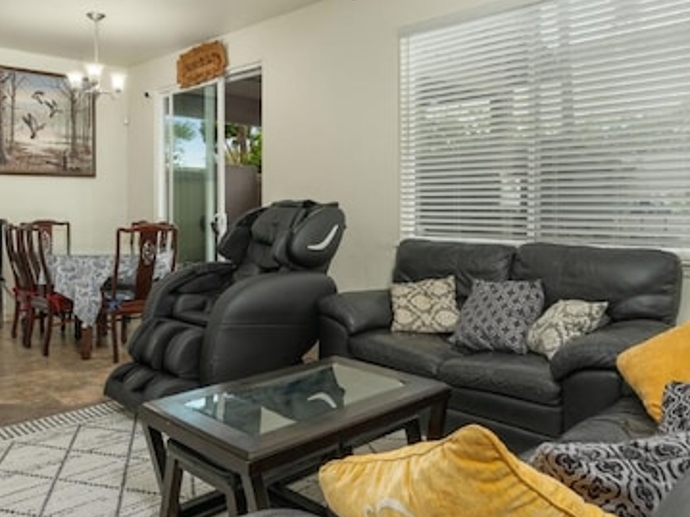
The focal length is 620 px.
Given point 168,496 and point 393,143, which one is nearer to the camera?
point 168,496

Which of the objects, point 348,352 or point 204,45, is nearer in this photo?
point 348,352

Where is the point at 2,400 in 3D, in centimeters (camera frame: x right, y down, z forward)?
(-210, 87, 370)

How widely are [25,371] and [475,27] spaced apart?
3.89m

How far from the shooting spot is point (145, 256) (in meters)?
4.69

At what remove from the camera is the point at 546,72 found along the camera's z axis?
365cm

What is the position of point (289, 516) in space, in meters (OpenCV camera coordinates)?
(-0.10, 0.44, 1.06)

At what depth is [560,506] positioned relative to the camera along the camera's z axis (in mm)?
740

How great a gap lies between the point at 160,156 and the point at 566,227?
4666 mm

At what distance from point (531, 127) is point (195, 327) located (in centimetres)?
229

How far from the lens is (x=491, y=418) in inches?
110

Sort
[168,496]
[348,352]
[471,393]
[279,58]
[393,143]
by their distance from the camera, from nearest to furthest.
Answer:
[168,496] → [471,393] → [348,352] → [393,143] → [279,58]

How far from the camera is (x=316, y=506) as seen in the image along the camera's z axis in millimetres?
2167

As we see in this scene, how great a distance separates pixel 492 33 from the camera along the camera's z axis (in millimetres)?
3876

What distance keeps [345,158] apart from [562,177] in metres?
1.72

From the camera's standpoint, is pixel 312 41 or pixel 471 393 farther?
pixel 312 41

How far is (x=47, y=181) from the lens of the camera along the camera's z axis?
260 inches

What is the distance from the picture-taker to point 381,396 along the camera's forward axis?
2256mm

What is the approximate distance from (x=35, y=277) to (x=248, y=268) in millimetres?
2100

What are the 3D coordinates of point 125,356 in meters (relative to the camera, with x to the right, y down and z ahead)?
(-1.76, 0.78, 4.88)

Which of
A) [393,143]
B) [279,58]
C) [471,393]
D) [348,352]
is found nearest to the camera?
[471,393]

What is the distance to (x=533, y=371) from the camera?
8.83ft

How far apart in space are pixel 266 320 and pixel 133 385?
2.62ft
